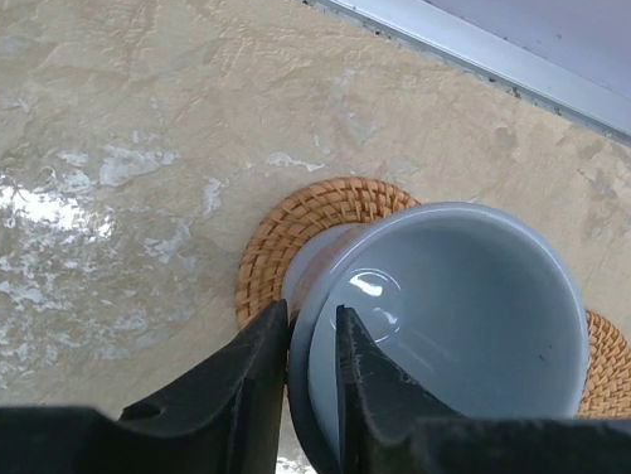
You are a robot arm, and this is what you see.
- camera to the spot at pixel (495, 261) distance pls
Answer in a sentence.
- Judging by eye, the spot at pixel (495, 261) is 14.7 cm from the camera.
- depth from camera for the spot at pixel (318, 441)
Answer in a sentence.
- The camera is separated from the spot at pixel (318, 441) by 12.0 cm.
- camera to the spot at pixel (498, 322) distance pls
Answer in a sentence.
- The spot at pixel (498, 322) lies at roughly 15.8 cm from the camera.
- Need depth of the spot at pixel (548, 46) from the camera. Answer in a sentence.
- Seen from the camera, the spot at pixel (548, 46) lies at a depth of 25.8 cm.
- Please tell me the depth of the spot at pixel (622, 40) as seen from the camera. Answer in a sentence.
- From the viewpoint of this photo, the spot at pixel (622, 40) is 24.0 cm away.
